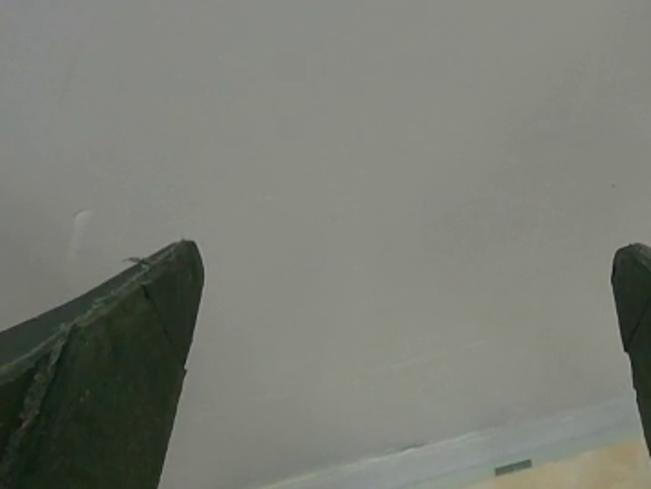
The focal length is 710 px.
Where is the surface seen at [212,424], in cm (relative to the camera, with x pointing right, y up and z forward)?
(-7.1, -11.4, 48.2)

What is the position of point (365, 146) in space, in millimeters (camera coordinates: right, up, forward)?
(21, 51, 370)

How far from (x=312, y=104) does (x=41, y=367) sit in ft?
0.90

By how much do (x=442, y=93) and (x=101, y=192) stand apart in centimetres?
17.9

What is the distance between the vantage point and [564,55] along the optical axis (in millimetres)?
349

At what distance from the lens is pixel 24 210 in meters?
0.37

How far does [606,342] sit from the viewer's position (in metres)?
0.48

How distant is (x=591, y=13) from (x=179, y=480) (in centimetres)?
39.7

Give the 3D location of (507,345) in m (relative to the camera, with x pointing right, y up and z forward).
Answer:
(0.121, -0.067, 0.471)

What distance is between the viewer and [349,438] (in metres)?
0.51

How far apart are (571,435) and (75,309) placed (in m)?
0.46

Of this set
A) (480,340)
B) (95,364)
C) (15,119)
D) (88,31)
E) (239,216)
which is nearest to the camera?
(95,364)

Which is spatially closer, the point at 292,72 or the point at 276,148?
the point at 292,72

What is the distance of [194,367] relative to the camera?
0.45 metres

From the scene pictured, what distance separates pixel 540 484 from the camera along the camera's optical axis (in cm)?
47.9

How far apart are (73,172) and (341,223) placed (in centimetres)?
13.9

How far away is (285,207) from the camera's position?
0.39 meters

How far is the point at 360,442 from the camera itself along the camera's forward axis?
511 mm

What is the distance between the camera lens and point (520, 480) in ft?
1.59

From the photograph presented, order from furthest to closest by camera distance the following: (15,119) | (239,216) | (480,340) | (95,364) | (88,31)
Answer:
(480,340) > (239,216) > (15,119) > (88,31) > (95,364)

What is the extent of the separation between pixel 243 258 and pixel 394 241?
0.281ft

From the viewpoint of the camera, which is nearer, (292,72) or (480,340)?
(292,72)
